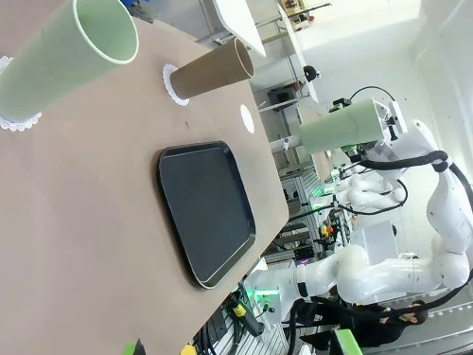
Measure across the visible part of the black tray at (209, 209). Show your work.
Physical size: about 26.0 cm
Edge pixels: (188, 146), (229, 270)
Apparent size = sqrt((229 - 188)^2 + (270 - 146)^2) = 131 px
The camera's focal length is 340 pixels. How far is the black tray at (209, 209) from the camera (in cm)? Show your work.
Distance from the camera = focal length * physical size / apparent size = 340 * 26.0 / 131 = 67.5 cm
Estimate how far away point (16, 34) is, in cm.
31.4
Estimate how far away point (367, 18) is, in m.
3.41
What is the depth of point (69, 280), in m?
0.35
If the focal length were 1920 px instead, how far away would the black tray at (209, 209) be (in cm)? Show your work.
Distance from the camera = focal length * physical size / apparent size = 1920 * 26.0 / 131 = 381.1 cm
